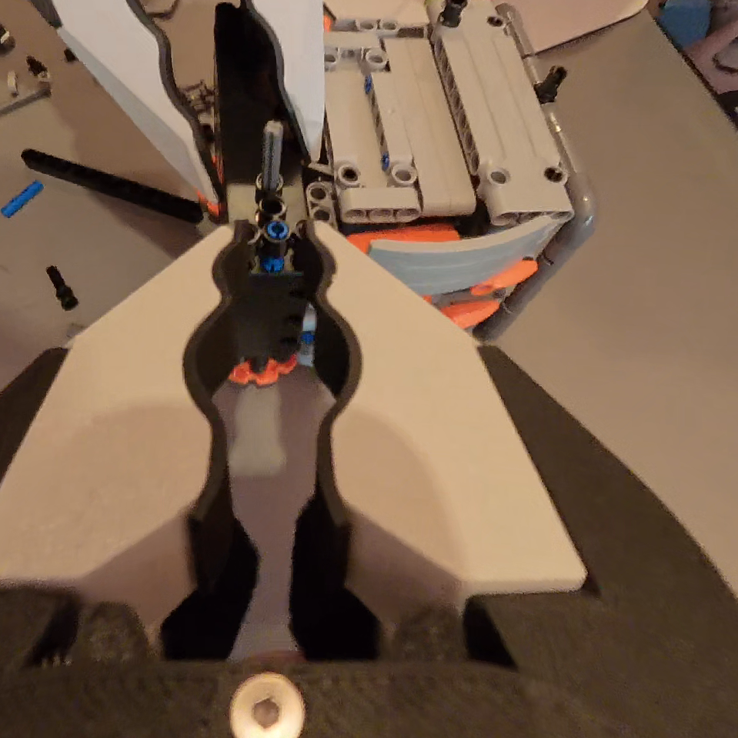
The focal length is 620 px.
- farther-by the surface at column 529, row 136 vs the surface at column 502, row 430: 3.8 inches
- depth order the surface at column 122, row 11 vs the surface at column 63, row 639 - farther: The surface at column 122, row 11
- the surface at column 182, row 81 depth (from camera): 12.5 inches
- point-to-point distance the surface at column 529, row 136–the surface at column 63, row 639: 6.8 inches
